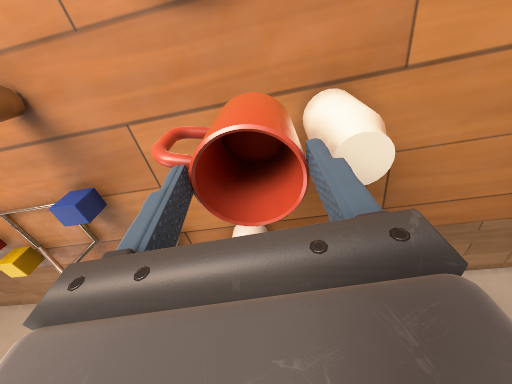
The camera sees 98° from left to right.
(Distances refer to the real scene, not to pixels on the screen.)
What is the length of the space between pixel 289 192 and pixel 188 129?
0.344ft

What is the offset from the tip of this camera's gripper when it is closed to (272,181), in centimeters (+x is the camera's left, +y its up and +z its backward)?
(-2.1, -0.9, -5.3)

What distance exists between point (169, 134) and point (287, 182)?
4.09 inches

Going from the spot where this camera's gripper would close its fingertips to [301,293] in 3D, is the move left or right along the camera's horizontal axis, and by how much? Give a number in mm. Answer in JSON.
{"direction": "right", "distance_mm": 17}

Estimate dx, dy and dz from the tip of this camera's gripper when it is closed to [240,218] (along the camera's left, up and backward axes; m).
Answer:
(0.006, -0.039, -0.021)

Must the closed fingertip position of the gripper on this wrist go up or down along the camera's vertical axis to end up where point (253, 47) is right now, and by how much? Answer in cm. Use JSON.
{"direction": "up", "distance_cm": 14.9}

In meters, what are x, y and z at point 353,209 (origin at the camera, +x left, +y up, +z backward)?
(-0.037, -0.007, -0.084)

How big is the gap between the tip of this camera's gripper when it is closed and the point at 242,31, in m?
0.190

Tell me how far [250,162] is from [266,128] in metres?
0.115

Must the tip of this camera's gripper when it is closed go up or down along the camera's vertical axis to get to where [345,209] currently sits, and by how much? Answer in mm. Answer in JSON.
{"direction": "down", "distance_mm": 25}

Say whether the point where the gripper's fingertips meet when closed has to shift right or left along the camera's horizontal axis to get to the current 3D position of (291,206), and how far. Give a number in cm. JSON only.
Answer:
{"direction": "right", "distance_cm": 3.2}

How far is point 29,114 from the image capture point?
12.41 inches

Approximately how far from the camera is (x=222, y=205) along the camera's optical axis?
0.572 feet

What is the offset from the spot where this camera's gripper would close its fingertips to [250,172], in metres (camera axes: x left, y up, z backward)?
(-0.001, 0.002, -0.075)

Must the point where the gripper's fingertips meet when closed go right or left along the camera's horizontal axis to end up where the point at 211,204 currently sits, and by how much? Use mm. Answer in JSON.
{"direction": "left", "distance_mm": 27}

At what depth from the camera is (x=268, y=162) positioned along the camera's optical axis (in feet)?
0.775

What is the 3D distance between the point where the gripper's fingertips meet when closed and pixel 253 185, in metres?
0.059

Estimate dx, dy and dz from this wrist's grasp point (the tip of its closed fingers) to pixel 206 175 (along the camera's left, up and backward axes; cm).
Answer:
(3.2, -0.5, -2.1)

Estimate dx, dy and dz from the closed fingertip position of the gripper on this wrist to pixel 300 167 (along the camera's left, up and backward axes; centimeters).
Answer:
(-3.7, -0.1, -0.3)

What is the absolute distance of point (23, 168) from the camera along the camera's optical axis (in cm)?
36.9
